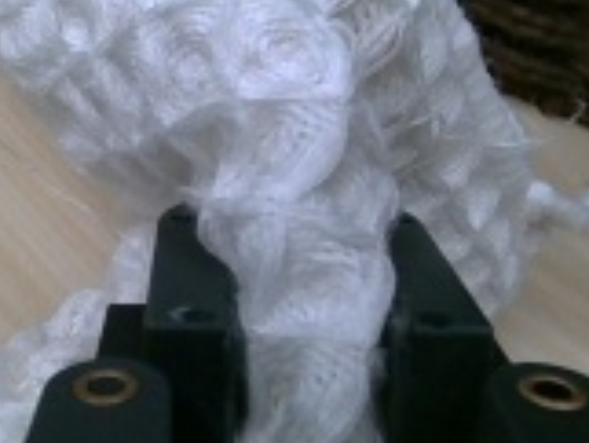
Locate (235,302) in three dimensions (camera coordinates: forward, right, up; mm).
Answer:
(83, -6, -8)

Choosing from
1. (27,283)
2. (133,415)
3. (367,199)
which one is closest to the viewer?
(133,415)

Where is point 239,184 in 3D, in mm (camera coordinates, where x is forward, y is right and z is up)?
(83, -6, 4)

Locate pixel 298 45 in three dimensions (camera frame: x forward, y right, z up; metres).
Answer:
(0.082, 0.000, 0.018)

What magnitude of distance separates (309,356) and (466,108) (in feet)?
0.140

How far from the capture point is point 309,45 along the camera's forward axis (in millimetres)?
82

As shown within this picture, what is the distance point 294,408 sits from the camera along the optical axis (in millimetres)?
78

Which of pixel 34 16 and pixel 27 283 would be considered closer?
pixel 34 16

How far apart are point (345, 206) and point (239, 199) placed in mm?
11

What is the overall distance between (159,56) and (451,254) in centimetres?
5.6

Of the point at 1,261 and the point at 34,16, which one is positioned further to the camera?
the point at 1,261

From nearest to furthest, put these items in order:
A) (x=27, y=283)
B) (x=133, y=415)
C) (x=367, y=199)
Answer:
(x=133, y=415)
(x=367, y=199)
(x=27, y=283)

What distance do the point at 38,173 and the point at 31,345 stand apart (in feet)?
0.311

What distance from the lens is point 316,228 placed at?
0.082 metres

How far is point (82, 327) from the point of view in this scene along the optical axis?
0.330 ft

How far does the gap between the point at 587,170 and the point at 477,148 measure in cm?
10.3

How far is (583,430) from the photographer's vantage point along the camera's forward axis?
67 mm

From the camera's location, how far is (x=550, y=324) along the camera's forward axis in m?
0.179

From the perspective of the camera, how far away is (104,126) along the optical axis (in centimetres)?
9.1

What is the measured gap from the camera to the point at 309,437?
0.078 meters

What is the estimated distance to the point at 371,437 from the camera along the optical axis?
8.0 cm

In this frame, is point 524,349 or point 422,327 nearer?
point 422,327
